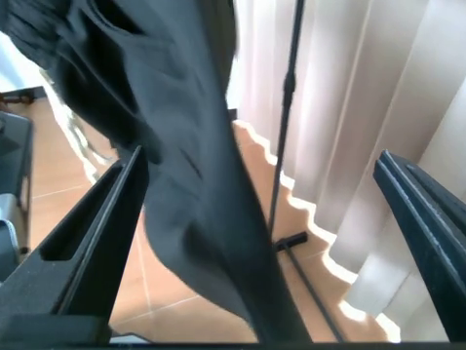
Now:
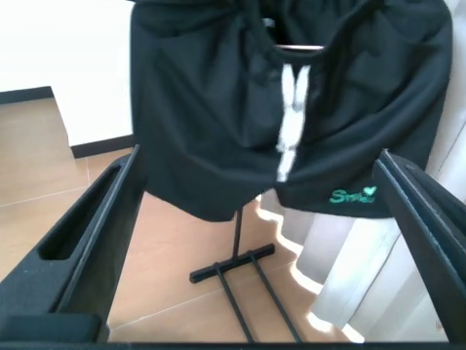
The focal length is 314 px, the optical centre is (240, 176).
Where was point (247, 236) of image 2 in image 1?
[280, 224]
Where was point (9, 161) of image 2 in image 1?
[52, 152]
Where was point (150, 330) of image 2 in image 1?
[188, 312]
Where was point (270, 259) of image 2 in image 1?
[303, 247]
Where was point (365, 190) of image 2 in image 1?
hidden
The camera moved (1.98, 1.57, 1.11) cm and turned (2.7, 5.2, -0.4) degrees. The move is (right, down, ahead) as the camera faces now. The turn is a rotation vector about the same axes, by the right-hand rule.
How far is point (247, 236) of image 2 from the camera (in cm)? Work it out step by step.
Match in image 1: (280, 224)
Lens distortion: small
Without the rotation = (280, 224) rotated by (-2.7, -5.2, 0.4) degrees = (251, 239)
Disparity in x = 251 - 247 = 4 px, too small to triangulate
Depth by eye ≈ 159.0 cm
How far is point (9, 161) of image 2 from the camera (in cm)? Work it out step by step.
Match in image 1: (52, 152)
Lens distortion: too large to triangulate
Depth by eye ≈ 176.1 cm
